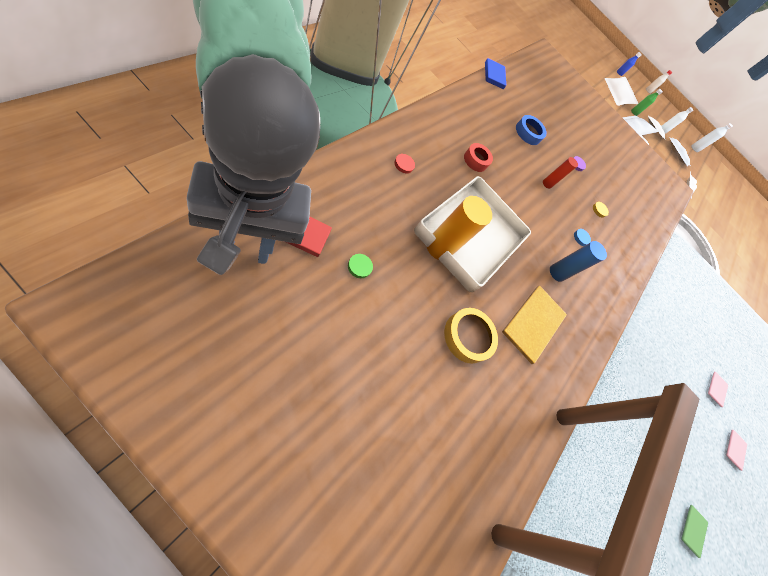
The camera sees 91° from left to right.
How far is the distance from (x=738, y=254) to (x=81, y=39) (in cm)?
383.1

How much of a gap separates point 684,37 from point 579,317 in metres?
3.725

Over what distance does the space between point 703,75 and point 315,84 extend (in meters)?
3.404

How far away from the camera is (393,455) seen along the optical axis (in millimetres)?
462

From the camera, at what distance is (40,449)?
0.769 m

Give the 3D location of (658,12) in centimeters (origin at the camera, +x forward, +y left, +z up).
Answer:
(302.8, -220.4, 221.2)

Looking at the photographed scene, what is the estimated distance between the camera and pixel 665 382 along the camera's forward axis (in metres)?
1.108

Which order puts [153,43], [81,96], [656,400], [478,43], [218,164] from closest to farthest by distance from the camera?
1. [218,164]
2. [656,400]
3. [81,96]
4. [153,43]
5. [478,43]

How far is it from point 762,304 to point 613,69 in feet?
6.866

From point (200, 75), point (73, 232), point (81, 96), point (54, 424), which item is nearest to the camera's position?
point (200, 75)

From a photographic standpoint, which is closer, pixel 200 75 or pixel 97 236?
pixel 200 75

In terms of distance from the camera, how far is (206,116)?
258mm

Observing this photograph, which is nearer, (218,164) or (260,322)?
(218,164)

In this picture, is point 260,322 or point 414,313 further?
point 414,313

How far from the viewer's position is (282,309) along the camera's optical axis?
481 mm

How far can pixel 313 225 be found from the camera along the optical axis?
0.532 meters

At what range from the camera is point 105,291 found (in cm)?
41.6

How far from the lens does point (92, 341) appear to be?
0.394 m

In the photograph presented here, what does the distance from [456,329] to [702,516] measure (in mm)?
958

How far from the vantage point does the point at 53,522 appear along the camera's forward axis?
1.964 ft

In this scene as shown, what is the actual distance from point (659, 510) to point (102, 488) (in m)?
1.132

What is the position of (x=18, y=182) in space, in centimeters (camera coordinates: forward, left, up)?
(115.5, 112.0, 32.3)

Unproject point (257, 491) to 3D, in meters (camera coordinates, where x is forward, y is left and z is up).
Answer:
(0.396, 0.133, -0.214)
